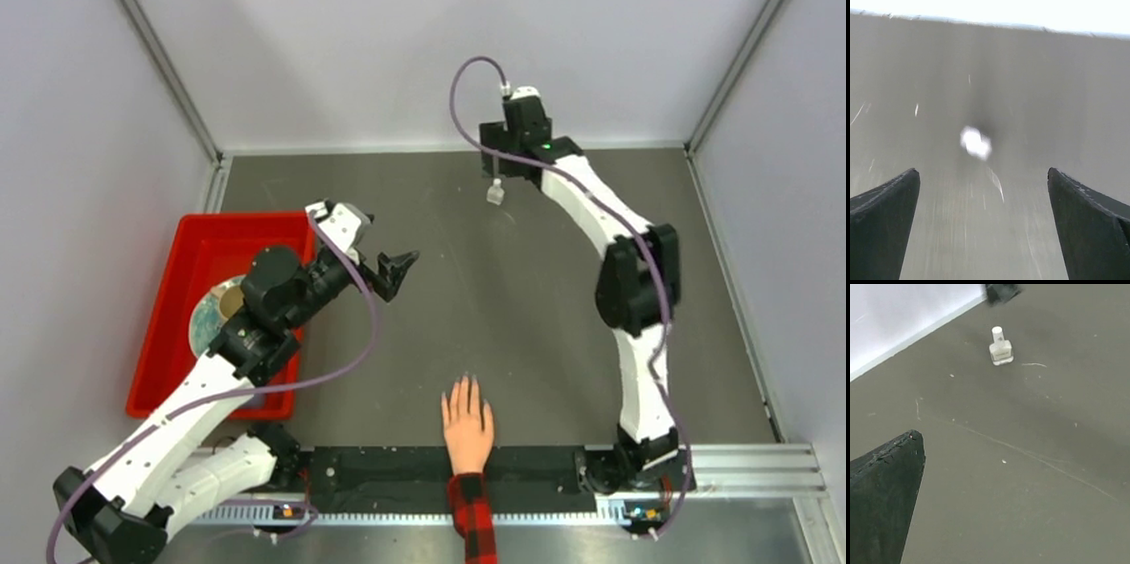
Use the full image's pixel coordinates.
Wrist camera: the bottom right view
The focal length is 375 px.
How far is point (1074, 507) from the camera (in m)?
0.450
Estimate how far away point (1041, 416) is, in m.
0.542
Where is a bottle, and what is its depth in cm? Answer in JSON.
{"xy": [1000, 347], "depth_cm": 61.3}
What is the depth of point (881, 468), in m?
0.110
